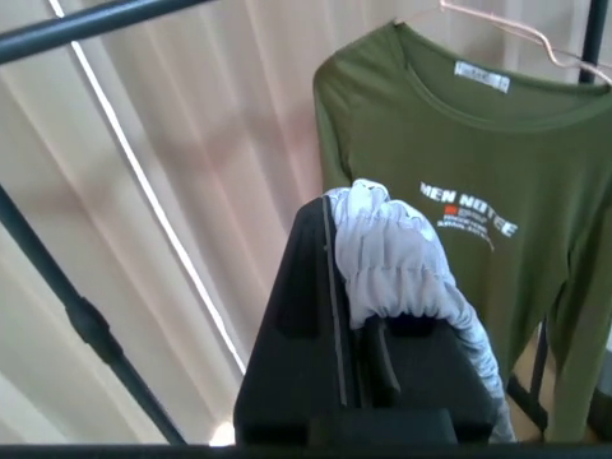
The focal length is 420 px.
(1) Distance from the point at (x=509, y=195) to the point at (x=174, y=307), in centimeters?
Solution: about 66.3 centimeters
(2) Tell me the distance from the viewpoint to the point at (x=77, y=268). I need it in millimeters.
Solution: about 726 millimeters
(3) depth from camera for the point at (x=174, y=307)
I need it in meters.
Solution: about 0.853 meters
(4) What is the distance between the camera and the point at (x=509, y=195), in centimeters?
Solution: about 47.2 centimeters
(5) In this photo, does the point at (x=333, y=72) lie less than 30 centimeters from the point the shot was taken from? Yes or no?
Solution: no
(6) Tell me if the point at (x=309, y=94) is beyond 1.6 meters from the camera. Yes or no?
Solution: no
